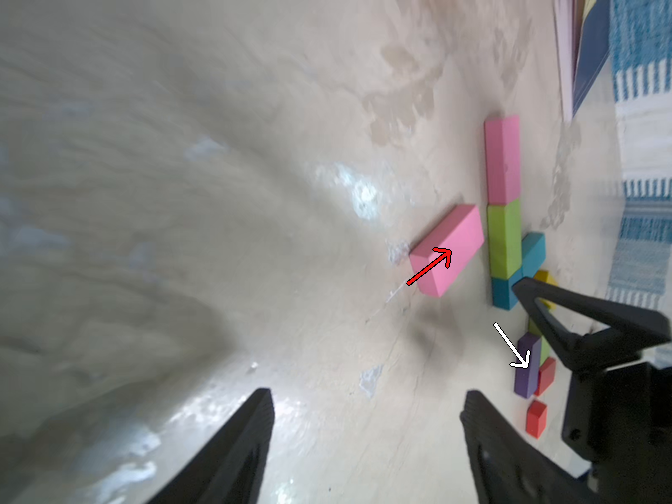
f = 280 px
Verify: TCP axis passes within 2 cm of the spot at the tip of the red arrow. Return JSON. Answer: {"value": false}
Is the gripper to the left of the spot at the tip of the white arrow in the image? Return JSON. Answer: {"value": true}
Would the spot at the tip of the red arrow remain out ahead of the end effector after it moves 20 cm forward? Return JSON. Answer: {"value": false}
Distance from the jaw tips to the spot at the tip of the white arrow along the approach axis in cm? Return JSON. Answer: {"value_cm": 14.8}
